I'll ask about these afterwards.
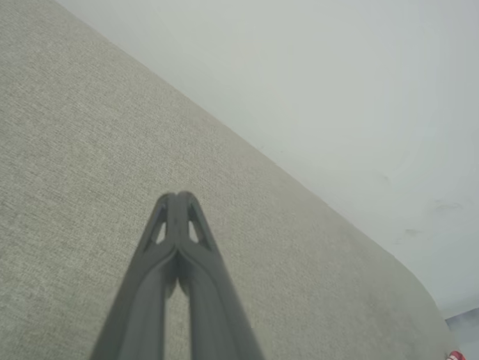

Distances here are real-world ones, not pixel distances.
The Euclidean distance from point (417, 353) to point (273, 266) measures 10.7 inches.
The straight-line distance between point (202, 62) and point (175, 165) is 13.8 inches.
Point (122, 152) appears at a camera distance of 10.3 inches.
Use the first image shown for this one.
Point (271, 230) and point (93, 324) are 8.8 inches apart.
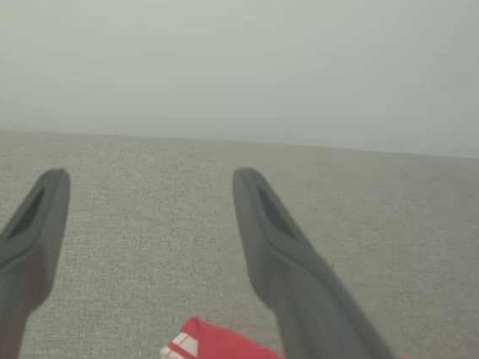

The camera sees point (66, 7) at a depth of 21.5 inches.
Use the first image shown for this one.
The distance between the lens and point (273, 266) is 12.4 inches.
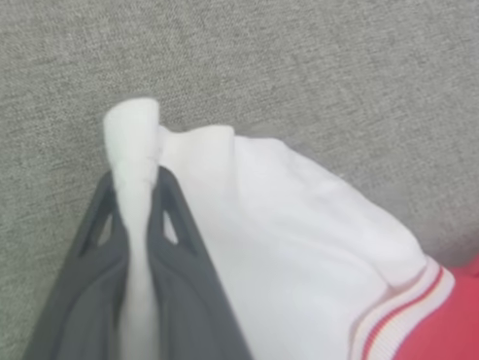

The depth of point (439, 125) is 8.2 inches.
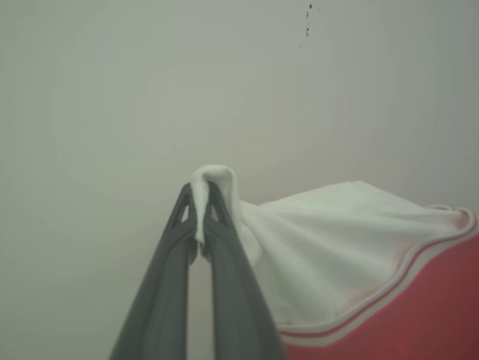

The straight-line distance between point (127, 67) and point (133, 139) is 4.0 inches.
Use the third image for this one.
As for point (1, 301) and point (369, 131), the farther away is point (369, 131).
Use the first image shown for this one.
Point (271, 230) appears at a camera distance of 13.9 inches.
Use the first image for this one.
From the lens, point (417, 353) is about 17.2 inches away.
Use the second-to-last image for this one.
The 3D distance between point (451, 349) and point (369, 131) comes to 3.3 inches.
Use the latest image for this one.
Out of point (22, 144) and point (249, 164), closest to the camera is point (22, 144).
